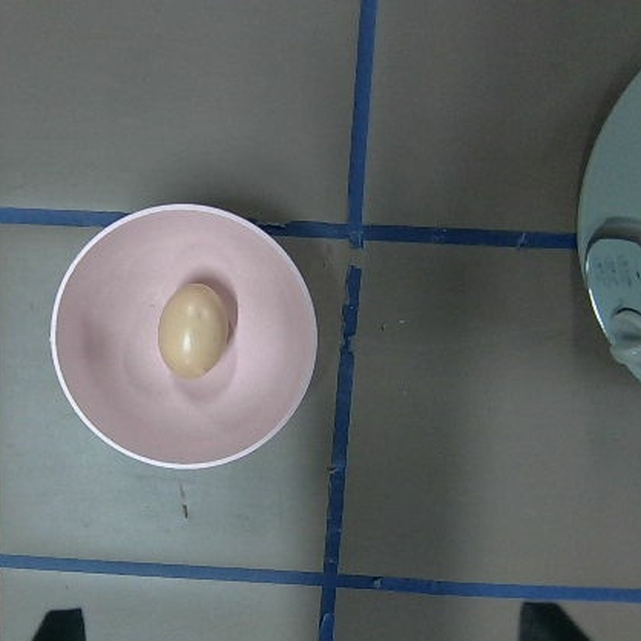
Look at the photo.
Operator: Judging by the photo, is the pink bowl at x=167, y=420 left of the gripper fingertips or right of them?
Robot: Left
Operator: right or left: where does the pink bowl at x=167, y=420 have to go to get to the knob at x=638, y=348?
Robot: Right
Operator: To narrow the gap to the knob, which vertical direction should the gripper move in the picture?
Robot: Up
